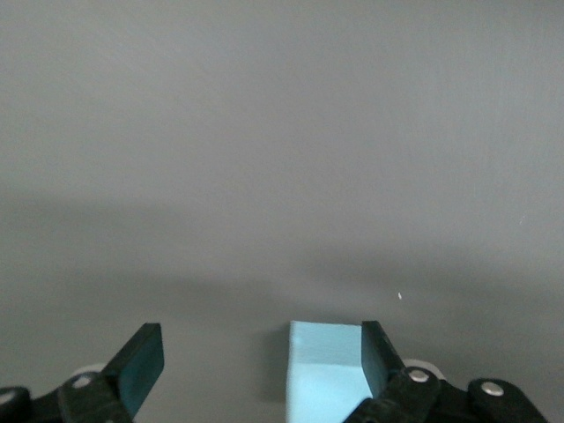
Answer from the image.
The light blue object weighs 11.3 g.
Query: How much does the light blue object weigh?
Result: The light blue object weighs 11.3 g.
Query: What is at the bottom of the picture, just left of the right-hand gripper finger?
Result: A light blue block
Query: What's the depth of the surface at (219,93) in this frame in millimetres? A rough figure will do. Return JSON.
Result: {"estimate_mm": 253}
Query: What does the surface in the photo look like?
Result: It is a plain, smooth grey surface with some soft shadows on it.
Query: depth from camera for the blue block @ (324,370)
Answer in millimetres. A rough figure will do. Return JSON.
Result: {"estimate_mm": 243}
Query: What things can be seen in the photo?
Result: A light blue block and two black gripper fingers
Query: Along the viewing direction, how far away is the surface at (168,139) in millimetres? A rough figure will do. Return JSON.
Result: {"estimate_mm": 259}
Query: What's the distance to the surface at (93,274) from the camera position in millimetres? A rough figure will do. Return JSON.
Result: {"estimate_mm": 279}
